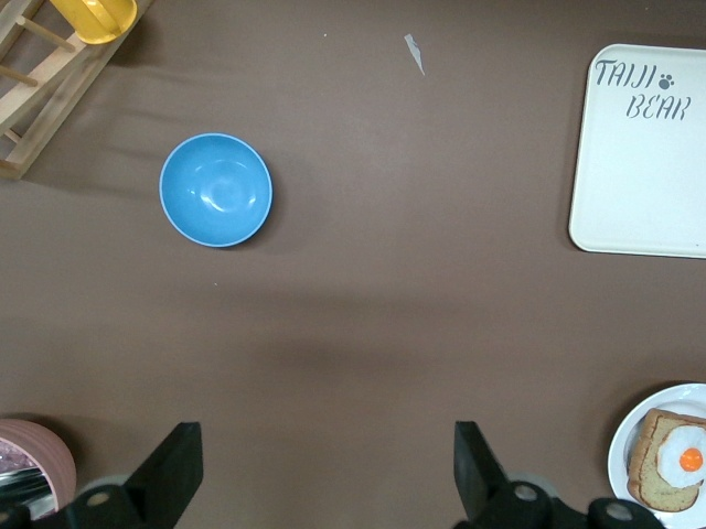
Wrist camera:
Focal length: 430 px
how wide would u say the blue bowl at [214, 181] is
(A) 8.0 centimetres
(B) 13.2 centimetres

(B) 13.2 centimetres

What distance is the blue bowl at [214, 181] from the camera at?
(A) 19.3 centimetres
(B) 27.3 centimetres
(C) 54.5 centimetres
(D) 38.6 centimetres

(C) 54.5 centimetres

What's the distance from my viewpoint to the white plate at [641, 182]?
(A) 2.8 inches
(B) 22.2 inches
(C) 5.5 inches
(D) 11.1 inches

(B) 22.2 inches

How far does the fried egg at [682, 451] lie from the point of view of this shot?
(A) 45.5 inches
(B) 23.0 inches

(B) 23.0 inches

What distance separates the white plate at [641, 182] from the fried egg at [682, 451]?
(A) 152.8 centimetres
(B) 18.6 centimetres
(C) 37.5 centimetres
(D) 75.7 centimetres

(C) 37.5 centimetres

